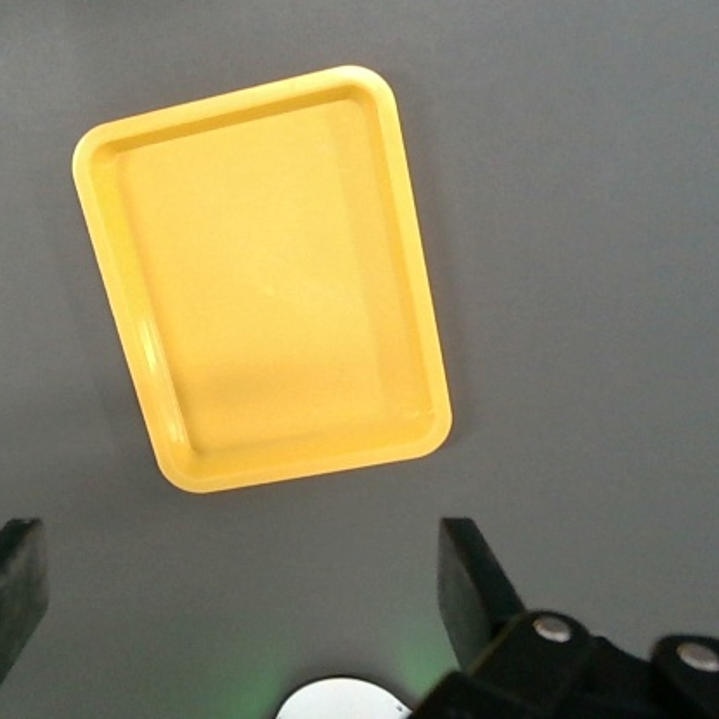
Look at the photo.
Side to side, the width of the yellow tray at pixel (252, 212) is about 0.264 m.
